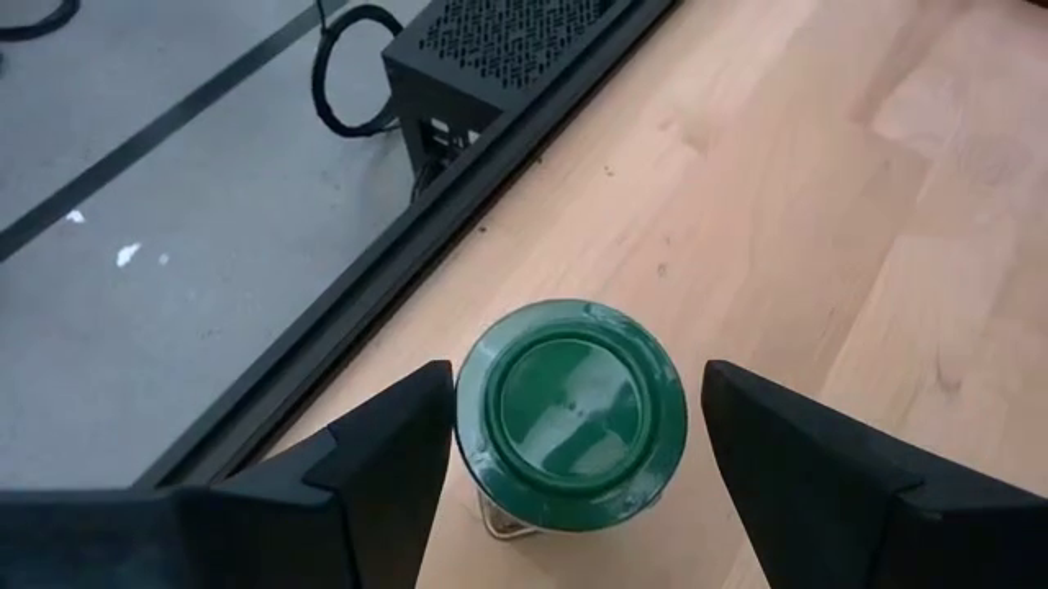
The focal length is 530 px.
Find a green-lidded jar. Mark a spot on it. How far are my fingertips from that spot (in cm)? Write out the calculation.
Where the fingertips would meet: at (577, 393), depth ≈ 11.0 cm
Green-lidded jar: at (567, 408), depth ≈ 9.6 cm
Ahead = object depth − fingertip depth = 9.6 − 11.0 = -1.4 cm
Right of the fingertips ≈ -0.3 cm
Down from the fingertips ≈ 0.1 cm
Distance = √(ahead² + right² + down²) = √((-1.4)² + (-0.3)² + 0.1²) = 1.4 cm
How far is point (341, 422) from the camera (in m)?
0.078
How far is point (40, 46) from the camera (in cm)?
135.8
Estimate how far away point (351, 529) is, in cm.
6.0
